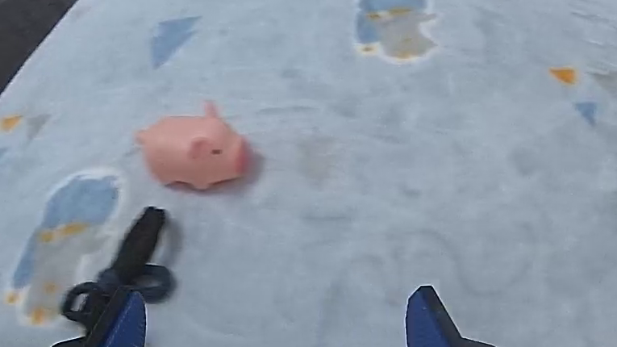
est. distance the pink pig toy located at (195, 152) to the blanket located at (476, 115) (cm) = 13.6
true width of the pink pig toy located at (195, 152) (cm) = 4.7
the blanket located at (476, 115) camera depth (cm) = 23.0
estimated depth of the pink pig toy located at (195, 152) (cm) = 21.3
